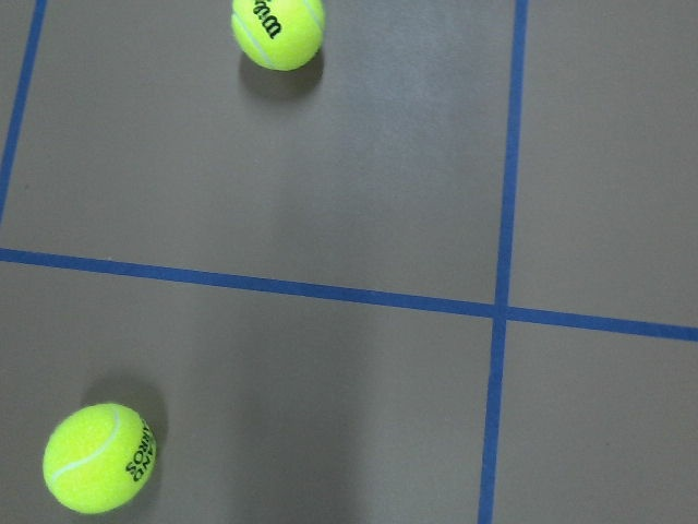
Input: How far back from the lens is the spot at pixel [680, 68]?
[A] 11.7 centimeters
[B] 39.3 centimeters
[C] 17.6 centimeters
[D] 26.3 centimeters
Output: [B] 39.3 centimeters
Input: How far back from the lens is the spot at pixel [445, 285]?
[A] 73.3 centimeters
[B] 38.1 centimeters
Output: [B] 38.1 centimeters
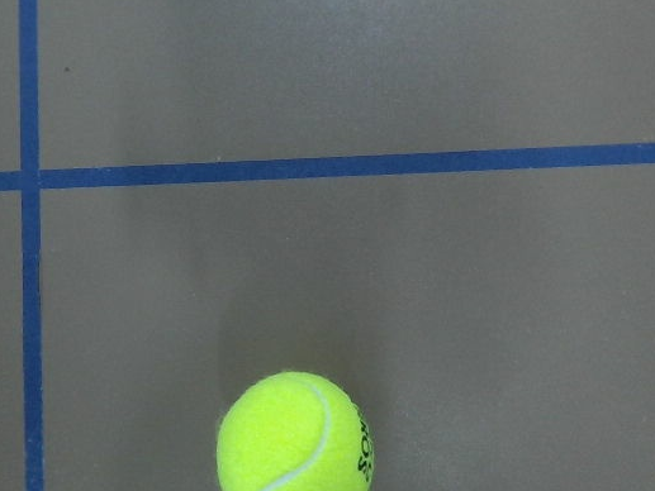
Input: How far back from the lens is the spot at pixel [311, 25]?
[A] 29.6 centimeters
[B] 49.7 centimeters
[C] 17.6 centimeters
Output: [A] 29.6 centimeters
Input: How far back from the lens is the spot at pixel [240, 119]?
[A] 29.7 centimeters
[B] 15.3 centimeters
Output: [A] 29.7 centimeters
